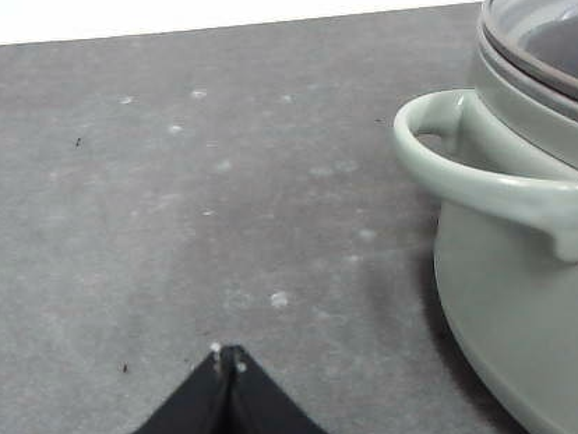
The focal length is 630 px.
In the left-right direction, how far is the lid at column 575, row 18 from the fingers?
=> right: 15.3 cm
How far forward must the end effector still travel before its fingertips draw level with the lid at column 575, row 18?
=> 18.2 cm
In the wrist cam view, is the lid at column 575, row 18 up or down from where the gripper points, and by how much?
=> up: 6.5 cm
